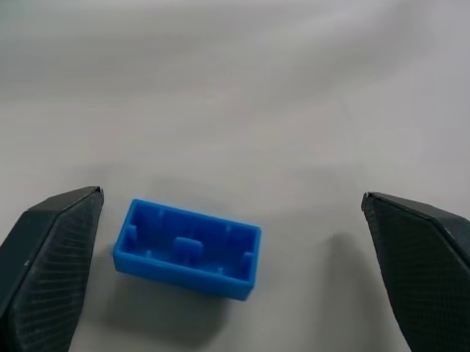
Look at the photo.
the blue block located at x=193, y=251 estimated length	0.029 m
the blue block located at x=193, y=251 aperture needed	0.016 m
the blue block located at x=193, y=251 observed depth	0.082 m
